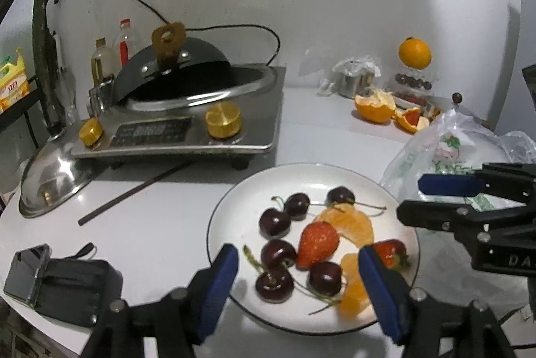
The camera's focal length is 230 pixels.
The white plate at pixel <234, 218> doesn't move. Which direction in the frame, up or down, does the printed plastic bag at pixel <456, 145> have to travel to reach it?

down

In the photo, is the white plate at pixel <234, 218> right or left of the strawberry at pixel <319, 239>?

left

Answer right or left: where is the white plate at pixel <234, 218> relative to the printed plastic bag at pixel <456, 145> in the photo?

left

